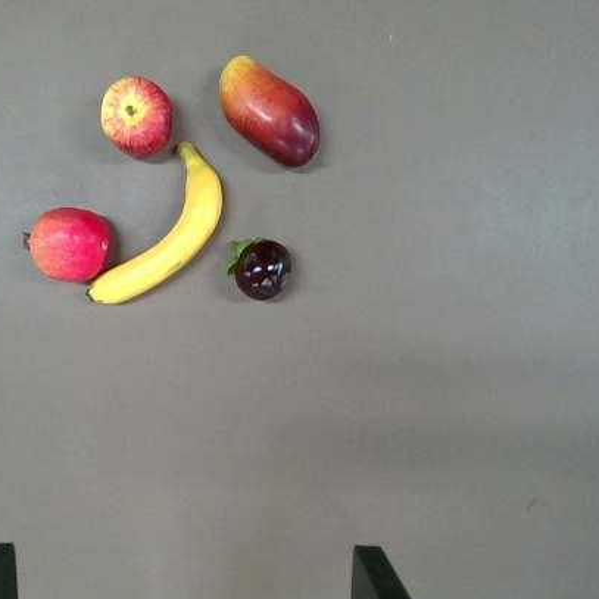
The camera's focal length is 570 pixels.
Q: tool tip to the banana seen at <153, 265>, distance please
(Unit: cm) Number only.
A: 45.0
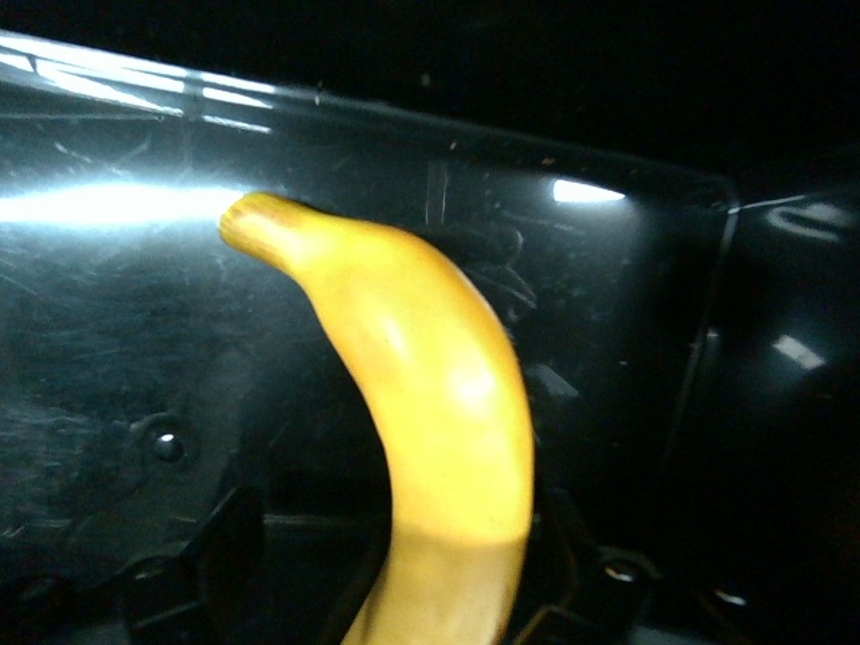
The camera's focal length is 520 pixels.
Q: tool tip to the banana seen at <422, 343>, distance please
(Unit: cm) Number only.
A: 7.7
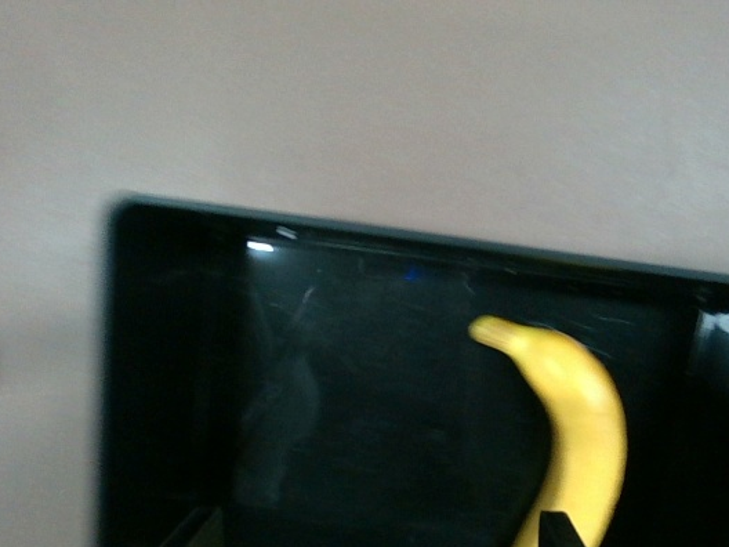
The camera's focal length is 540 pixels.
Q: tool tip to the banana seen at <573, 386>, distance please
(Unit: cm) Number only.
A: 16.6
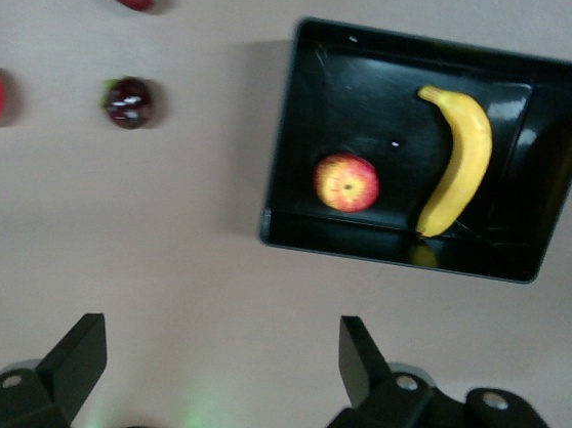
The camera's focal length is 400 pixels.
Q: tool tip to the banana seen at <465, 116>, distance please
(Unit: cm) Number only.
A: 43.1
